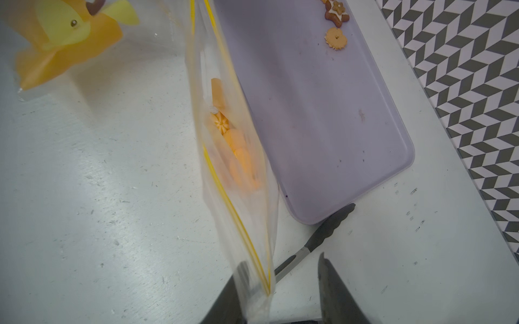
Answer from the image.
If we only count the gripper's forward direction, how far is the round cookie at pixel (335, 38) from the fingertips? Around 0.380 meters
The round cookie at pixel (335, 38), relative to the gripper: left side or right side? Right
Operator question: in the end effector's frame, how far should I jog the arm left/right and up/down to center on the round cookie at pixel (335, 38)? 0.135 meters right, 0.142 meters up
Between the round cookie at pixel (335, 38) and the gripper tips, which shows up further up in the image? The round cookie at pixel (335, 38)
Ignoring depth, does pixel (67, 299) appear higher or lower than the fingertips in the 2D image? Lower
